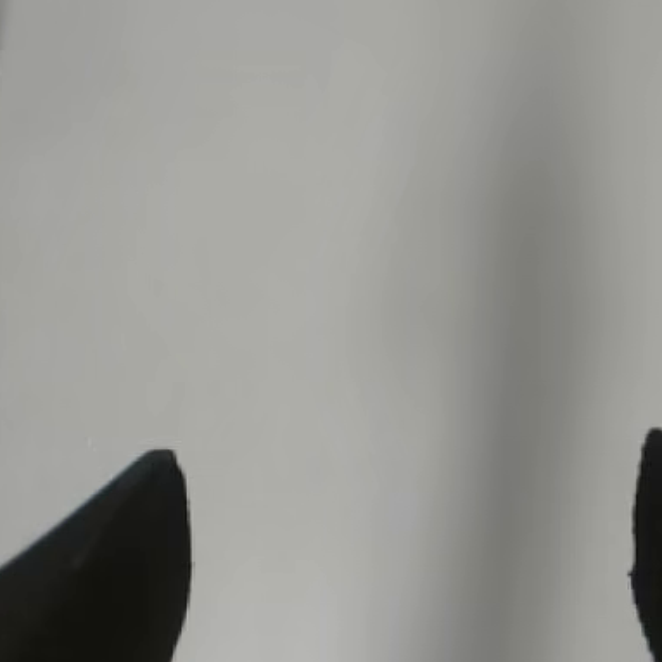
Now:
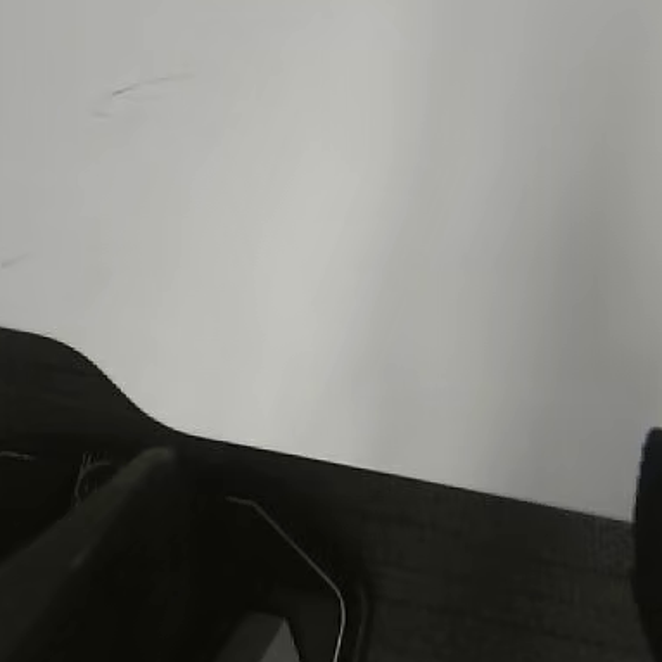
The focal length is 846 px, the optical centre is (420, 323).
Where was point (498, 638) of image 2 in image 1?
out of view
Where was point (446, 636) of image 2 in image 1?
out of view
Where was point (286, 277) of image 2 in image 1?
out of view
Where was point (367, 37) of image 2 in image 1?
[222, 635]
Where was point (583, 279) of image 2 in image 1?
out of view
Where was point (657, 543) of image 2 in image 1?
on the gripper
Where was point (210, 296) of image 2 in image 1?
out of view
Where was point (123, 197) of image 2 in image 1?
out of view
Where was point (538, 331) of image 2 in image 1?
out of view
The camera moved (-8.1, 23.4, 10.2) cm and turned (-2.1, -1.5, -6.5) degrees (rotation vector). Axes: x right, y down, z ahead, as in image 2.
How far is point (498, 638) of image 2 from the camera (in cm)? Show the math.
Same point in image 1: out of view, so can't triangulate
Depth ≈ 100.6 cm
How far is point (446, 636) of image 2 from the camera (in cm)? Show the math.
Same point in image 1: out of view, so can't triangulate
Depth ≈ 100.6 cm
